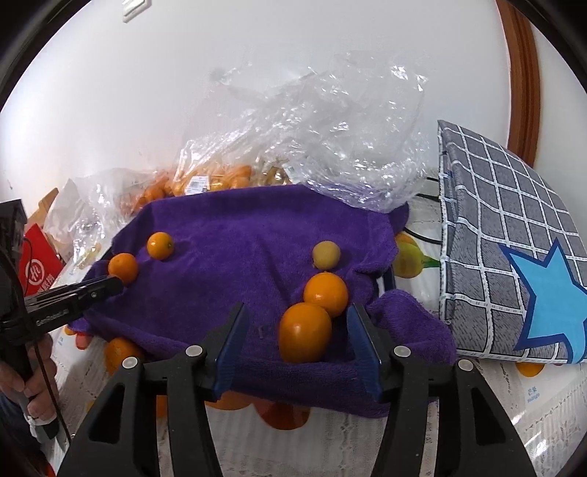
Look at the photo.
Q: Tell me if the spot at 233,149 is beyond 20 centimetres from the camera. (yes/no)
A: Yes
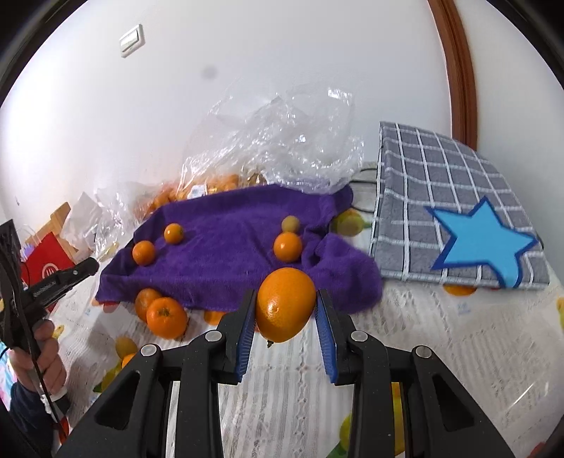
Q: Tell me if the spot at 187,322 is beyond 8.8 centimetres from the camera. (yes/no)
A: Yes
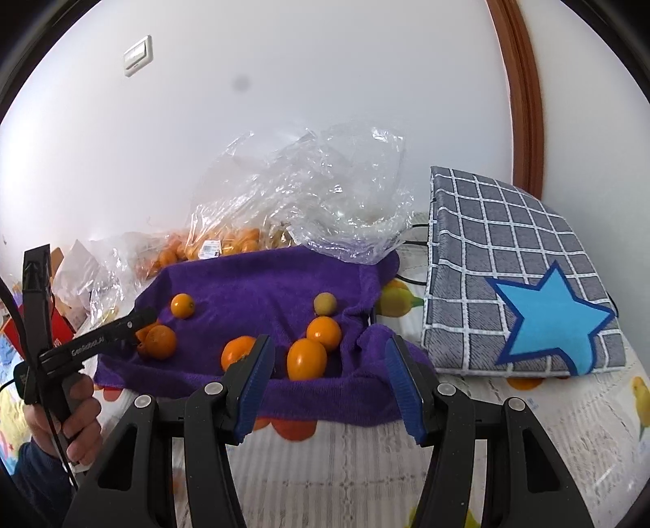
Q: Tell me if the spot at 368,462 is beyond 34 centimetres from the camera. (yes/no)
A: No
